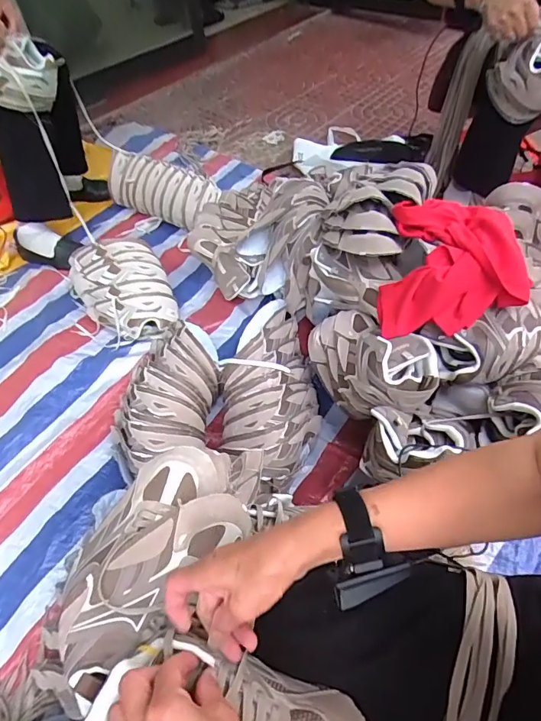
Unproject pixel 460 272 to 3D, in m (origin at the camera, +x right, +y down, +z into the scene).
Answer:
(0.295, -0.137, 0.680)

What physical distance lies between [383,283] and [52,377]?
73.8cm

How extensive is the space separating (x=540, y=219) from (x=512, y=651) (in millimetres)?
733

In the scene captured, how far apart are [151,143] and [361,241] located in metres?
1.016

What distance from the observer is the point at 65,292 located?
1.132 m

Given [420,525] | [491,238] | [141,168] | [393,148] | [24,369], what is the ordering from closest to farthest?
[420,525] < [491,238] < [24,369] < [141,168] < [393,148]

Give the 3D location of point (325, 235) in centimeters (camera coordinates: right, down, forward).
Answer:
(10.3, -23.2, 81.1)

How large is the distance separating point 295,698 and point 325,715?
2.8cm

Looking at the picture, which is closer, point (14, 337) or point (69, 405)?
point (69, 405)

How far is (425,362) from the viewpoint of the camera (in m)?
0.717

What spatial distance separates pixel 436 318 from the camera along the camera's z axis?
2.287 ft

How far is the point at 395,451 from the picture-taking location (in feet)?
2.163

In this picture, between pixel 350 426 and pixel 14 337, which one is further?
pixel 14 337

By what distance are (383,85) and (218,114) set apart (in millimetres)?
628

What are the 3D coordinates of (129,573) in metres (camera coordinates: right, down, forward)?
(-0.147, 0.222, 0.455)

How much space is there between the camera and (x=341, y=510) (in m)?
0.360

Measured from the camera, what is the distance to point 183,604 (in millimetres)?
394

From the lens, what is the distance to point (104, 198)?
131.8cm

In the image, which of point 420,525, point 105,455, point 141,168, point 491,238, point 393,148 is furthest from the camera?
point 393,148

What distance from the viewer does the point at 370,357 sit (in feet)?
2.327

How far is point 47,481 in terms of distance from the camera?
858 mm

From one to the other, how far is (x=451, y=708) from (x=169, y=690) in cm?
24.1

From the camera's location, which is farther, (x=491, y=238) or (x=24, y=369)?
(x=24, y=369)
